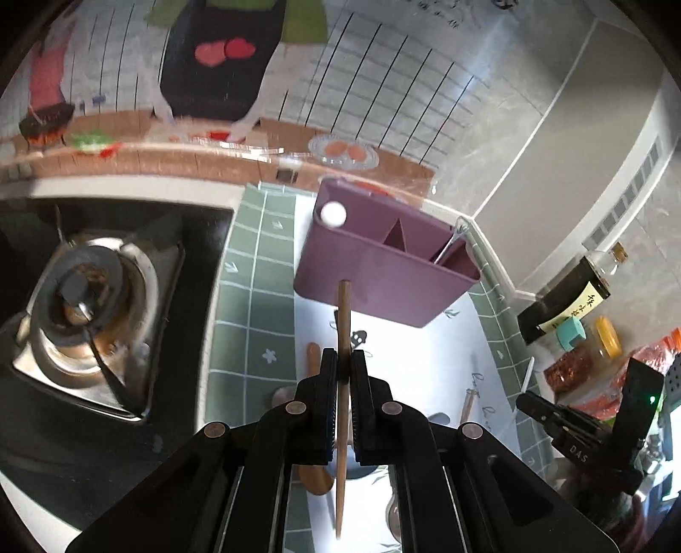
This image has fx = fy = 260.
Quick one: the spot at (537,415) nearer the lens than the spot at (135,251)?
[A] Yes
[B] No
[A] Yes
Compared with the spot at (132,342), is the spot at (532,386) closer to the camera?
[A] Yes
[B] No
[B] No
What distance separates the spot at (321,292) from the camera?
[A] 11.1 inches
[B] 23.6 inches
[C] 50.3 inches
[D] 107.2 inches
[A] 11.1 inches
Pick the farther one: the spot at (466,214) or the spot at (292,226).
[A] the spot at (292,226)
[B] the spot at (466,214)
[B] the spot at (466,214)
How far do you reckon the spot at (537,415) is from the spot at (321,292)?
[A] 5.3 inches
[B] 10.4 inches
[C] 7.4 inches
[B] 10.4 inches
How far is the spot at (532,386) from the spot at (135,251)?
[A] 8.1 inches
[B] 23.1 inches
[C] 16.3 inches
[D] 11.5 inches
[B] 23.1 inches
